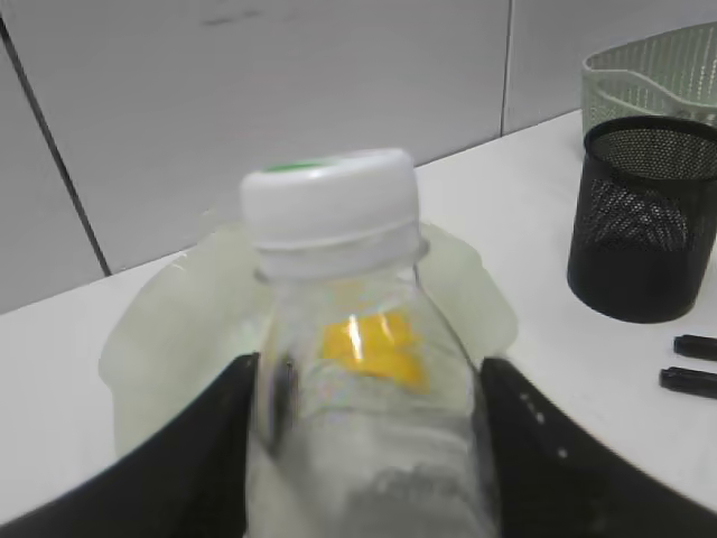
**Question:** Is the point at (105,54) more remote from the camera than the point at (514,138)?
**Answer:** nope

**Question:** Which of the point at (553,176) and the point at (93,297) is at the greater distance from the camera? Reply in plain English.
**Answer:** Of the two, the point at (553,176) and the point at (93,297), the farther is the point at (553,176).

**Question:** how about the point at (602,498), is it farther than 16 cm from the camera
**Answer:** nope

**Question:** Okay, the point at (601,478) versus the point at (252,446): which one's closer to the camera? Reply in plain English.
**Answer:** Between the point at (601,478) and the point at (252,446), the one that comes first in depth is the point at (601,478).

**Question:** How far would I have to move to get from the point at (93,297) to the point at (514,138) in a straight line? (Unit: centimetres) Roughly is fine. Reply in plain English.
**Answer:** The segment joining the point at (93,297) and the point at (514,138) has a length of 40 cm.

